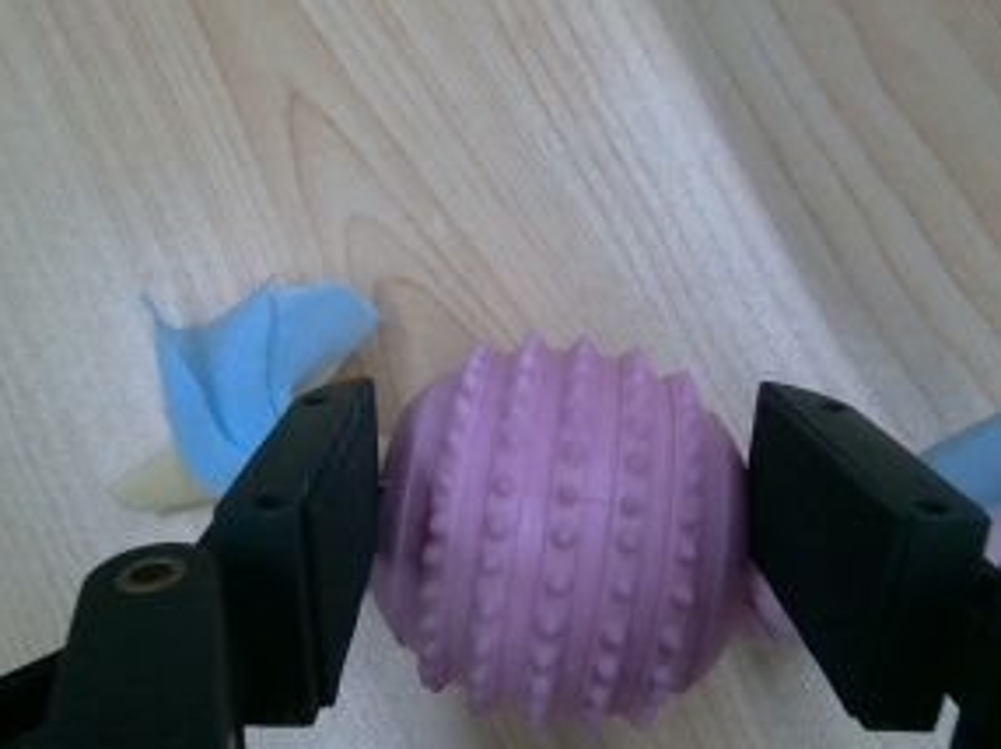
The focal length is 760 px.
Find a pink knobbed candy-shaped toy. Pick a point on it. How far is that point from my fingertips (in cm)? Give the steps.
Where the fingertips would meet: at (562, 457), depth ≈ 11.2 cm
Pink knobbed candy-shaped toy: at (561, 565), depth ≈ 8.6 cm
Forward = object depth − fingertip depth = 8.6 − 11.2 = -2.6 cm
Right of the fingertips ≈ -0.2 cm
Down from the fingertips ≈ 1.1 cm
Total distance = √(forward² + right² + down²) = √((-2.6)² + (-0.2)² + 1.1²) = 2.8 cm
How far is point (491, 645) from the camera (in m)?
0.09
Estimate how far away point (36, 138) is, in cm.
16.2
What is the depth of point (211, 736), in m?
0.05
